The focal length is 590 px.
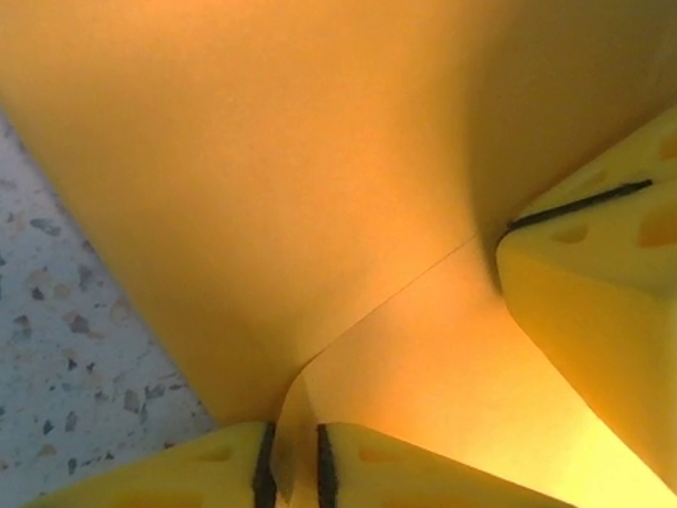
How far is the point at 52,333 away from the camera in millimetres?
81

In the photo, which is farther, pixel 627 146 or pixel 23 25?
pixel 627 146

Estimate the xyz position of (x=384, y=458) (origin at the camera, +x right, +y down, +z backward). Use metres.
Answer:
(0.006, 0.027, -0.078)

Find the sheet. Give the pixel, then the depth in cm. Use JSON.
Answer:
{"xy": [288, 99], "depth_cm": 8.4}

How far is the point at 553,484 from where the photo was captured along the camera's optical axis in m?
0.113

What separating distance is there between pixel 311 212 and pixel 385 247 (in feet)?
0.044

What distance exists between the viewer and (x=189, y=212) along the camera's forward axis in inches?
3.27

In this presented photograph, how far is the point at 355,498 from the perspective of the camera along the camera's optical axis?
0.221 ft

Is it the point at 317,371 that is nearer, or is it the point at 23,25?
the point at 23,25

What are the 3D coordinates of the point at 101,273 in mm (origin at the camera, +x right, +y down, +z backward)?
(-34, 3, -81)

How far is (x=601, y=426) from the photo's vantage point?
113mm

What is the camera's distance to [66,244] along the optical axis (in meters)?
0.079

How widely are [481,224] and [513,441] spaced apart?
0.040 metres

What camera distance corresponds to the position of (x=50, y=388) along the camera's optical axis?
8.2 cm

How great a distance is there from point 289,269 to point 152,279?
2.0 centimetres

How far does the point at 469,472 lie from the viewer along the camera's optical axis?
0.074m
